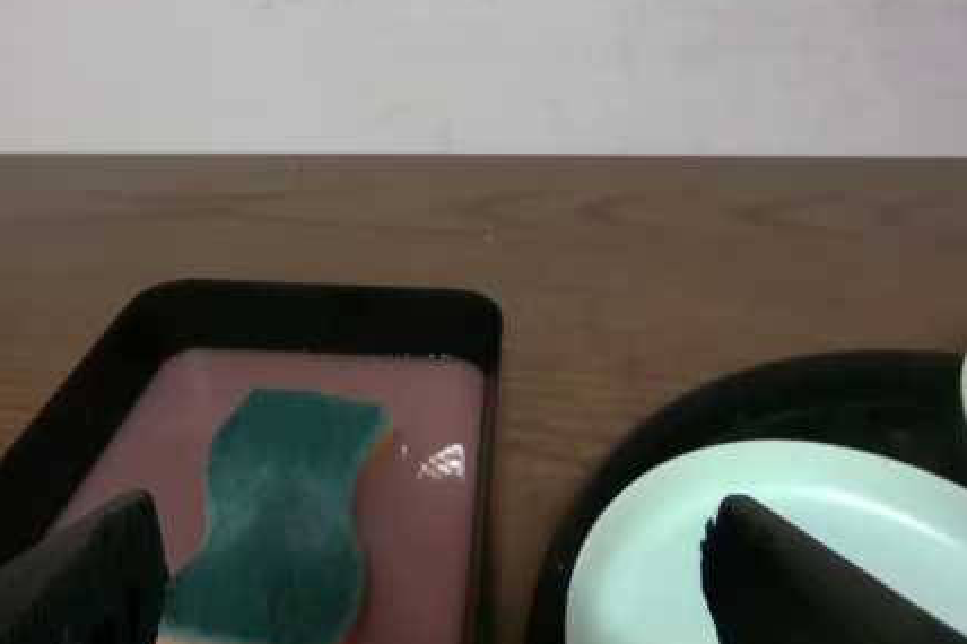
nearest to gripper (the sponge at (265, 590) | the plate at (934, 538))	the sponge
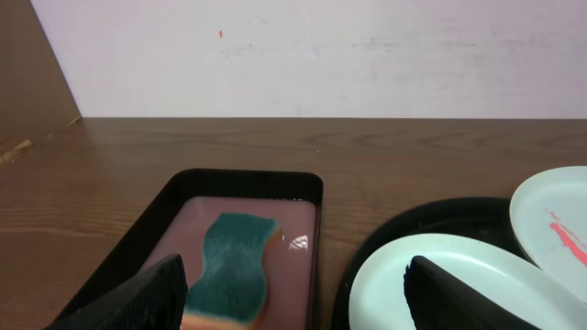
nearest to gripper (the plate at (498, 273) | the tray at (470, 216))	the plate
